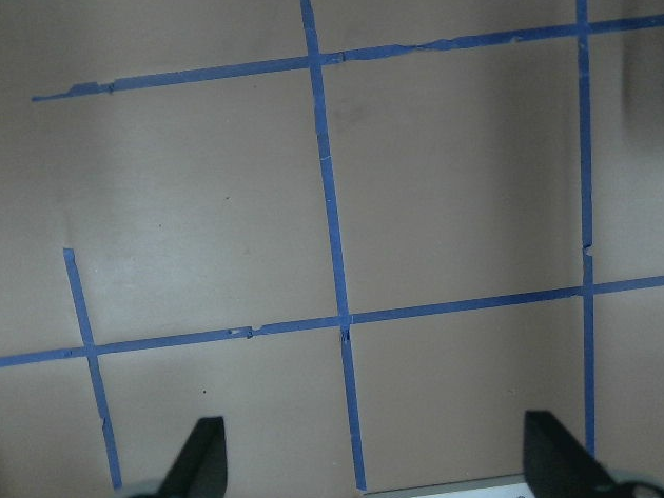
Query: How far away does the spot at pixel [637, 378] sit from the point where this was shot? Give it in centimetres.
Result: 49.3 cm.
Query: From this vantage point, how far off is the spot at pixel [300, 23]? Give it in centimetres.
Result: 42.2 cm.
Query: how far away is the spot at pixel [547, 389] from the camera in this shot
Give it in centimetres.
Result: 49.3 cm.
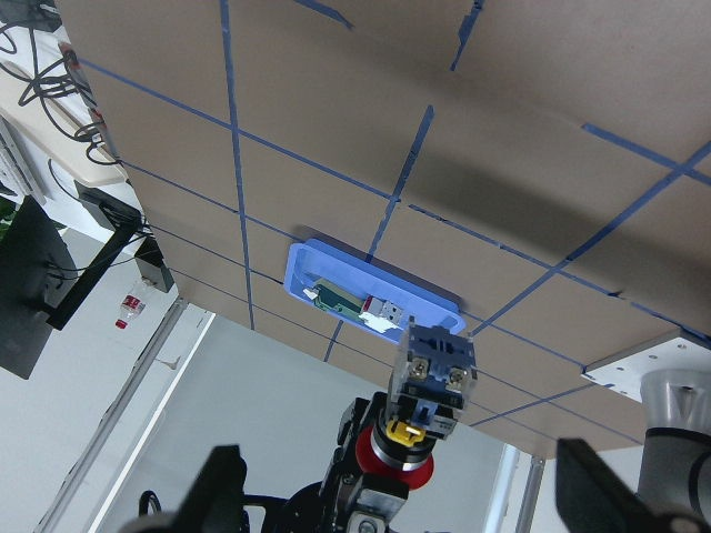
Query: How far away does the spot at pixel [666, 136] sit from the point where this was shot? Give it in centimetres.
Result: 46.1 cm.
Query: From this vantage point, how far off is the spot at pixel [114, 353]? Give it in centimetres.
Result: 245.4 cm.
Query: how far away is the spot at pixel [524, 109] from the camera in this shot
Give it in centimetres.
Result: 49.6 cm.
